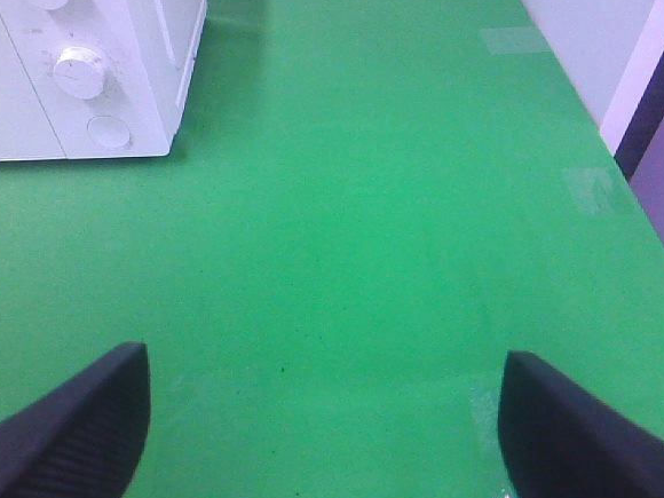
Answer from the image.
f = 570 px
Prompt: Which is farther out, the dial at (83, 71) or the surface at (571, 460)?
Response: dial at (83, 71)

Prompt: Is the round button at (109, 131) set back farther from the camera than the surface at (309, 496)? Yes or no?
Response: yes

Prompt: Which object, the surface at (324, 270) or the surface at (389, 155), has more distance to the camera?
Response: surface at (389, 155)

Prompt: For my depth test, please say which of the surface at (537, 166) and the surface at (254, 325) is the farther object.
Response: surface at (537, 166)

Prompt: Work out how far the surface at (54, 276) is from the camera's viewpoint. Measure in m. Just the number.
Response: 0.454

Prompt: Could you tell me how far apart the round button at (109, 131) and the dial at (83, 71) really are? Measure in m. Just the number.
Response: 0.070

